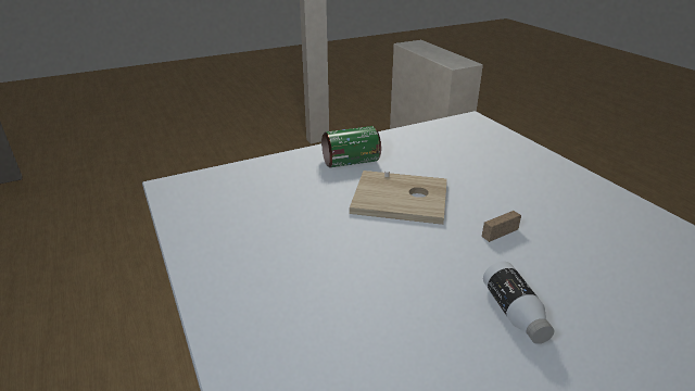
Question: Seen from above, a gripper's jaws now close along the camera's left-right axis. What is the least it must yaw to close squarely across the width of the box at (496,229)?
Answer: 59°

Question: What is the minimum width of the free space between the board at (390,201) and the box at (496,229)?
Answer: 2.7 in

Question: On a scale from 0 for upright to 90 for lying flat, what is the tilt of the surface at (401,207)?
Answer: 88°

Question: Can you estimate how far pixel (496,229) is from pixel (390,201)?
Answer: 7.5 in

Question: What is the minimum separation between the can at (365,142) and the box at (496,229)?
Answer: 11.4 in

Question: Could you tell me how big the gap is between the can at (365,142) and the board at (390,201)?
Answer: 1.2 in

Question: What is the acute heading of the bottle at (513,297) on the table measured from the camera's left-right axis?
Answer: 77°

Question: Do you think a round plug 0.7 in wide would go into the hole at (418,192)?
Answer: yep

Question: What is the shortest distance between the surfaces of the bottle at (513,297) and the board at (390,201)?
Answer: 6.5 in

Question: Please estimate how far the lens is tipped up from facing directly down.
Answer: 59°

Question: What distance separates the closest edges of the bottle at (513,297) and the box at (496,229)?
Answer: 4.0 in

